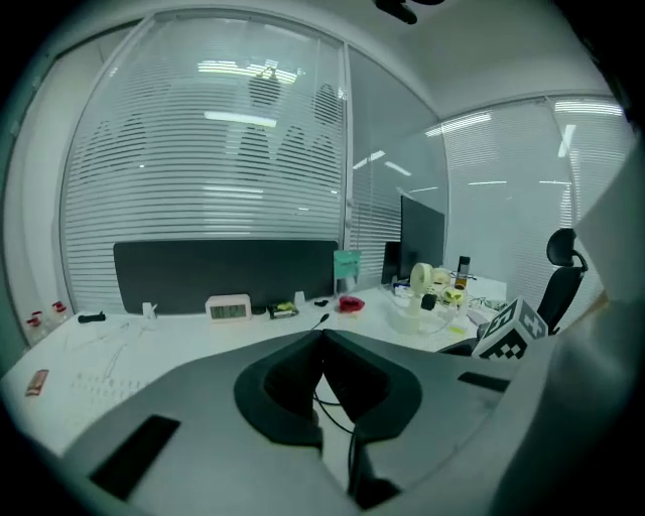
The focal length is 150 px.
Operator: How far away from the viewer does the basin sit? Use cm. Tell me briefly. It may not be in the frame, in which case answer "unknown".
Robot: unknown
Operator: Is there a dark monitor in this image?
Robot: yes
Operator: At which pixel can you see the teal card, and how far away, in cm? It may not be in the frame, in which case answer "unknown".
Robot: <348, 267>, 67.3cm
